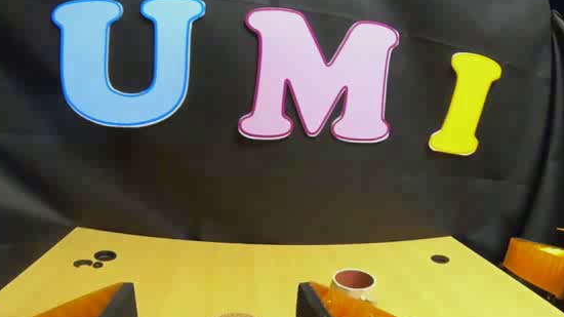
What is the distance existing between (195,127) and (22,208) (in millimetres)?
520

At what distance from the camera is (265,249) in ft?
2.57

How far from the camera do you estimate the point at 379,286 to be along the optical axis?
2.115 feet

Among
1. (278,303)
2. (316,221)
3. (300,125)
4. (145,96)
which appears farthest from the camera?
(316,221)

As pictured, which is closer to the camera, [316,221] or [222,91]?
[222,91]

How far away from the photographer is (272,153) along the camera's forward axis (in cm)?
73.6

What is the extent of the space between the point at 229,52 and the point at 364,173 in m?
0.45

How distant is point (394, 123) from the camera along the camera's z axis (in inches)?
29.96

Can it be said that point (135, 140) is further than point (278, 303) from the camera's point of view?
Yes

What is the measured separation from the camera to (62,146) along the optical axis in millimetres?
634

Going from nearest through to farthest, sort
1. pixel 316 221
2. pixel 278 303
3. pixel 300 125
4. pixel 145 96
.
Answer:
pixel 278 303, pixel 145 96, pixel 300 125, pixel 316 221

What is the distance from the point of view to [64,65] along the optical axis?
560mm

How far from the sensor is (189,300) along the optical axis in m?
0.53

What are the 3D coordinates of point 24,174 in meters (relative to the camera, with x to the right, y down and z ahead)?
(-0.620, 0.055, 0.621)

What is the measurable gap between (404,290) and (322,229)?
0.966ft

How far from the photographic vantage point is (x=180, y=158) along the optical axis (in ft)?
2.32

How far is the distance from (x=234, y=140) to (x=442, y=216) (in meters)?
0.66

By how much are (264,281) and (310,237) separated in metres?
0.24

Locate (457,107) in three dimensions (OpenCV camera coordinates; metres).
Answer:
(0.469, -0.143, 0.771)

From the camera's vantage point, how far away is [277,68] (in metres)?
0.67

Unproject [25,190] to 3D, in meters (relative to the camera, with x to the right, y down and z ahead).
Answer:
(-0.634, 0.101, 0.637)

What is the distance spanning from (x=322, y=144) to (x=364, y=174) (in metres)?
0.15
